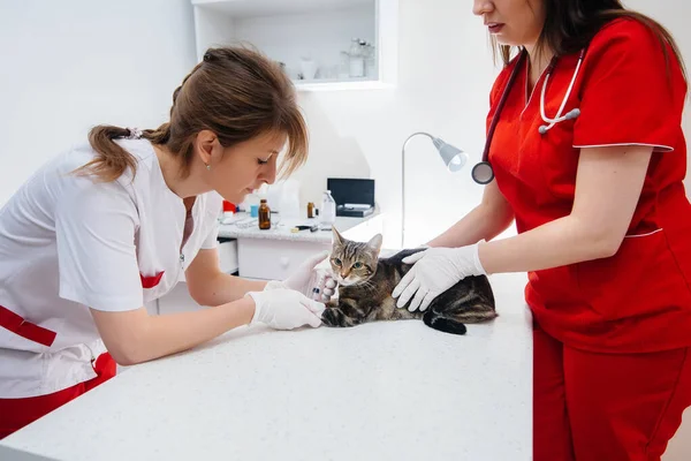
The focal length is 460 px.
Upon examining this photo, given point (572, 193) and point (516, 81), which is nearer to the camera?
point (572, 193)

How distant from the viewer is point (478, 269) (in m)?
0.98

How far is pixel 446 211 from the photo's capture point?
2.53m

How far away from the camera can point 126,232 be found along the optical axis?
2.80 feet

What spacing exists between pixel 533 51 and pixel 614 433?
826 mm

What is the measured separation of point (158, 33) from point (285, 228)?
129cm

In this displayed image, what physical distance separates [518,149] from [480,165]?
0.10 m

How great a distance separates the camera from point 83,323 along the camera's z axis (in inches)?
39.6

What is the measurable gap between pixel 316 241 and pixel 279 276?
0.27 meters

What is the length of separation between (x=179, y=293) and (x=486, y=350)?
5.79 feet

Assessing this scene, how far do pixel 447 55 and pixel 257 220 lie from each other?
4.32ft

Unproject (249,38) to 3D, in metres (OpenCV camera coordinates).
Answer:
(-0.58, -1.15, 2.77)

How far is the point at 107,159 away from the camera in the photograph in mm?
867

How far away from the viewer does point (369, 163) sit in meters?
2.65

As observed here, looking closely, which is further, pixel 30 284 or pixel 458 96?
pixel 458 96

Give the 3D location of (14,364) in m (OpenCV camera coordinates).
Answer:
(-0.69, 0.28, 0.96)

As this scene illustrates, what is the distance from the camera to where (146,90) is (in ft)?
8.08

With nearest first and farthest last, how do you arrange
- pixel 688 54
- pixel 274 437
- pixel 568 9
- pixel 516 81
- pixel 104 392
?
pixel 274 437, pixel 104 392, pixel 568 9, pixel 516 81, pixel 688 54

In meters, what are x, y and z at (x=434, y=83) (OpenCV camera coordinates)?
(0.47, -0.78, 2.43)

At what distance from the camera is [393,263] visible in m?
1.14

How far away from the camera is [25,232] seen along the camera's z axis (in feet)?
3.04

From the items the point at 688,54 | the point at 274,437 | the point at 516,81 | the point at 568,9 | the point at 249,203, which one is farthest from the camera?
the point at 249,203

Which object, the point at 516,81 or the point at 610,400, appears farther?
the point at 516,81
